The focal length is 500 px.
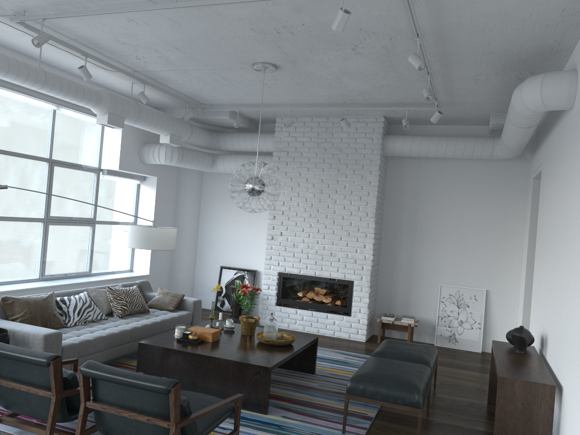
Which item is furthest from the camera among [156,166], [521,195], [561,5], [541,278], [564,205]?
[156,166]

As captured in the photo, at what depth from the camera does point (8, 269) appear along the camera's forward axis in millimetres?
21874

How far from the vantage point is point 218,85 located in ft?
20.4

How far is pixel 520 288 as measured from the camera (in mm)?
6995

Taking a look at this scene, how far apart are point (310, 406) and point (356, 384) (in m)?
0.74

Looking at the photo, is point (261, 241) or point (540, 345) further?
point (261, 241)

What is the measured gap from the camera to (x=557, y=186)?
4.49m

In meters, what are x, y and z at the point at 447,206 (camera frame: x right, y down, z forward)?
(2.31, -0.16, 7.37)

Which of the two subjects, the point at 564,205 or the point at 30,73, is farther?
the point at 30,73

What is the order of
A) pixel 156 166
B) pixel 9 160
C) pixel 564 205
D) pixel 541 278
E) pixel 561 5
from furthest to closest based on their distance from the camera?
pixel 9 160, pixel 156 166, pixel 541 278, pixel 564 205, pixel 561 5

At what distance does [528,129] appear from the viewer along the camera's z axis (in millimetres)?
4928

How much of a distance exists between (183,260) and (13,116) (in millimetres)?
18328

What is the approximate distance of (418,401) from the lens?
3698mm

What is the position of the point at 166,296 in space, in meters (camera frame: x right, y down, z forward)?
(-1.55, 0.99, 6.30)

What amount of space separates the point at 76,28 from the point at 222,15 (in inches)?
60.1

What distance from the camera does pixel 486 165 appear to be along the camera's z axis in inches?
284

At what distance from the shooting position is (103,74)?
614cm

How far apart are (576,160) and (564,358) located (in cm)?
142

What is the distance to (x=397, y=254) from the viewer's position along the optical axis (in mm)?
7592

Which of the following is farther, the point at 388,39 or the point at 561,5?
the point at 388,39

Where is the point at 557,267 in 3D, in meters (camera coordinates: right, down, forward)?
(2.21, 0.41, 4.16)

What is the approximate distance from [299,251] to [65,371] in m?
4.60

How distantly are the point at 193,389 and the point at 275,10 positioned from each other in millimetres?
3218
